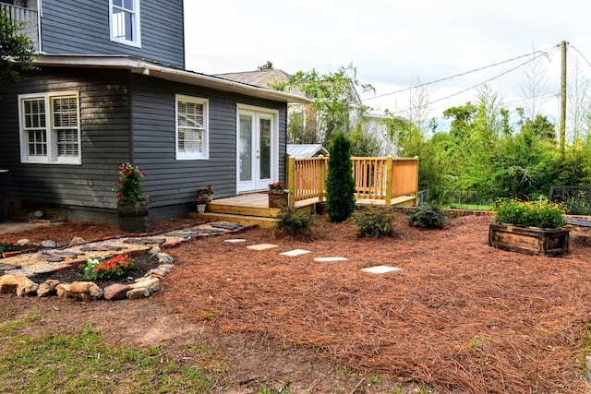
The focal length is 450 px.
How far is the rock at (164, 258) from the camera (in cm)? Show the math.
Opposite edges: (157, 259), (173, 259)
True size ≈ 18.2 cm
Size in the image = 173 - 157 = 16 px
Distance from the camera = focal length * true size / size in the image = 450 * 18.2 / 16 = 511.9 cm
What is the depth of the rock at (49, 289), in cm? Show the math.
Opposite edges: (36, 290), (60, 283)
True size ≈ 21.7 cm
Size in the image = sqrt((60 - 36)^2 + (290 - 283)^2) = 25 px
Distance from the camera = focal length * true size / size in the image = 450 * 21.7 / 25 = 390.6 cm
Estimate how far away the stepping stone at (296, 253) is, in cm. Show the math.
Opposite edges: (279, 254), (310, 251)
True size ≈ 40.2 cm
Size in the image = sqrt((310 - 279)^2 + (254 - 251)^2) = 31 px
Distance from the camera = focal length * true size / size in the image = 450 * 40.2 / 31 = 583.5 cm
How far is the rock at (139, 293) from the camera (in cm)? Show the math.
Opposite edges: (126, 295), (149, 292)
True size ≈ 20.2 cm
Size in the image = sqrt((149 - 126)^2 + (295 - 292)^2) = 23 px
Distance from the camera = focal length * true size / size in the image = 450 * 20.2 / 23 = 395.2 cm
